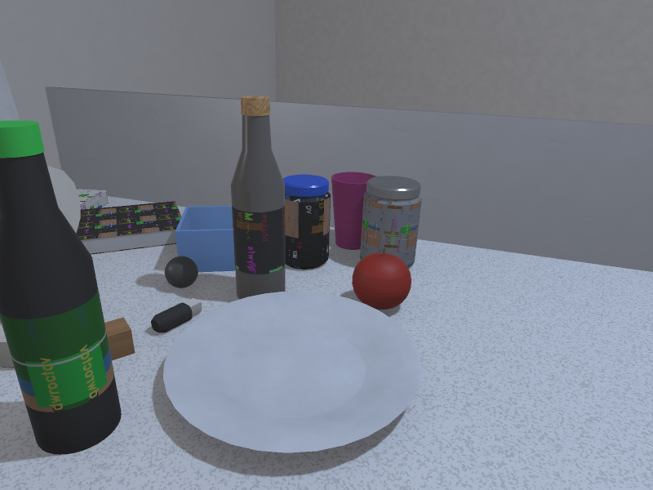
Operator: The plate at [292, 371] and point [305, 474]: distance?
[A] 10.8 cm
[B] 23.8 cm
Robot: A
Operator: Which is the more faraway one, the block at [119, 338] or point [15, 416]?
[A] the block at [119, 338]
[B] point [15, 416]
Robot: A
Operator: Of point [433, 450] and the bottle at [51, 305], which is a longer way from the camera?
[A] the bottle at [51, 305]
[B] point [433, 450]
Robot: B
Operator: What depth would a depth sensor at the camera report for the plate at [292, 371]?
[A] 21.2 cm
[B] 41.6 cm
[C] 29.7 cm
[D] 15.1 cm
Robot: B
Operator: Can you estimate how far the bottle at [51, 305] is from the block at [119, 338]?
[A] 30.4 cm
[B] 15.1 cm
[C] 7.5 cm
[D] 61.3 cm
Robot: B
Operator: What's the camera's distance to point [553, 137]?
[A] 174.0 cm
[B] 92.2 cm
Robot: B
